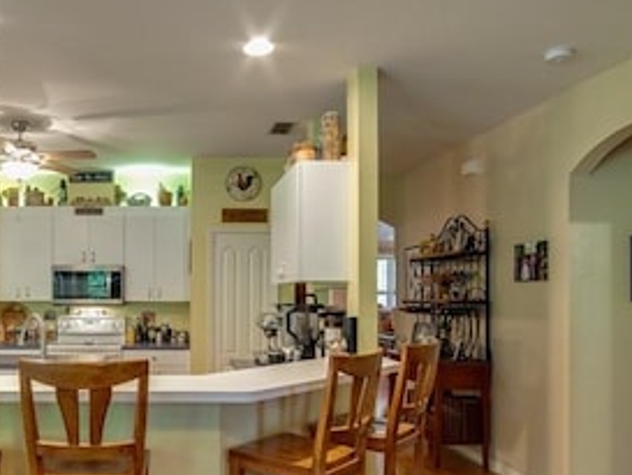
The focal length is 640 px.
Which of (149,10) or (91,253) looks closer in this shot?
(149,10)

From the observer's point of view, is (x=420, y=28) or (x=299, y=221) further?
(x=299, y=221)

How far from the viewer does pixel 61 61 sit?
3.45 meters

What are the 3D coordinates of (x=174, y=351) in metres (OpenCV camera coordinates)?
(-1.37, 1.10, 6.01)

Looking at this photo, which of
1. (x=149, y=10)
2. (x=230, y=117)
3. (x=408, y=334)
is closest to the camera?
(x=149, y=10)

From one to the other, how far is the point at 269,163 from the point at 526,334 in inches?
108

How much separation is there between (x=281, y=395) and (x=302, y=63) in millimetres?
1946

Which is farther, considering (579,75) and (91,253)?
(91,253)

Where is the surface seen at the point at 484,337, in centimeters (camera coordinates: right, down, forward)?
(127, 81, 547)

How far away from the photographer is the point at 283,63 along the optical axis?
375 cm

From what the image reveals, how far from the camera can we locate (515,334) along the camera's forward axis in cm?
510

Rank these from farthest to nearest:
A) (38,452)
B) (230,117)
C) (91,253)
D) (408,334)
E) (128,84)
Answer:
(408,334)
(91,253)
(230,117)
(128,84)
(38,452)

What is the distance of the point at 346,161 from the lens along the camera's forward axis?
402cm

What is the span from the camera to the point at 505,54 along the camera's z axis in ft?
12.6

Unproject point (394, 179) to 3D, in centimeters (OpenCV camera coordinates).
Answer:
(79, -61, 760)

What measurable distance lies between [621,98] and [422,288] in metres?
2.81

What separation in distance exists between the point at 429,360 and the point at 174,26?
6.52ft

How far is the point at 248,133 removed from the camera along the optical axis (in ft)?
17.4

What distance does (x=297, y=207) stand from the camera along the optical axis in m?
4.05

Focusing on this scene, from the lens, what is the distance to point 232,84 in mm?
4056

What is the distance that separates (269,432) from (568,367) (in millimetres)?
2349

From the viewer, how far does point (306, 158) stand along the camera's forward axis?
413cm

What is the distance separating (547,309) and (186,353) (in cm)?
309
